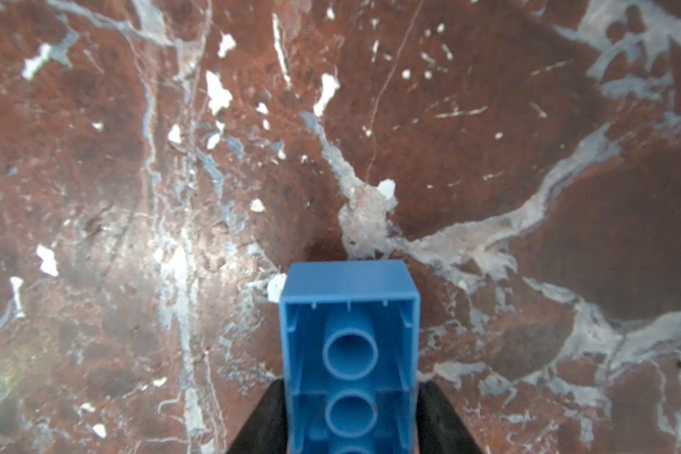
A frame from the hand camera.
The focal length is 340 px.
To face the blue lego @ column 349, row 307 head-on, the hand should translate 0.00 m right and 0.03 m up.
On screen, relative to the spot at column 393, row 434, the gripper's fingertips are higher.
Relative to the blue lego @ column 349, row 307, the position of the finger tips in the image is lower.
